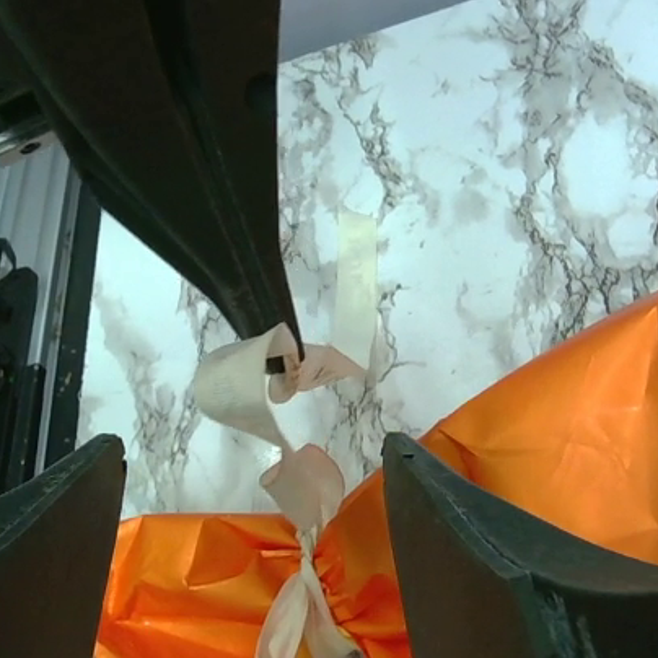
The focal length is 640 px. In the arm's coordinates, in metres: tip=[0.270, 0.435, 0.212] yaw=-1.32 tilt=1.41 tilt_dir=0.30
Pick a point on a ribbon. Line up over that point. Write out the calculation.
Ribbon: at (298, 614)
Going straight down, the gripper lands at: (344, 559)
Offset right in the image ~ -0.022 m
Offset up in the image ~ -0.017 m
Image right, in the arm's axes = (cos(yaw), sin(yaw)) = (cos(-1.32), sin(-1.32)) = (0.248, -0.969)
Image up, in the arm's axes = (-sin(yaw), cos(yaw)) = (0.969, 0.248)
Move = offset right * image right + offset up * image up = -0.022 * (0.248, -0.969) + (-0.017) * (0.969, 0.248) = (-0.022, 0.017) m
New position = tip + move = (0.270, 0.435) + (-0.022, 0.017) = (0.248, 0.452) m
Length of the move = sqrt((-0.022)**2 + 0.017**2) = 0.028 m
Lined up before moving (within 0.02 m)? 0.028 >= 0.02, so no
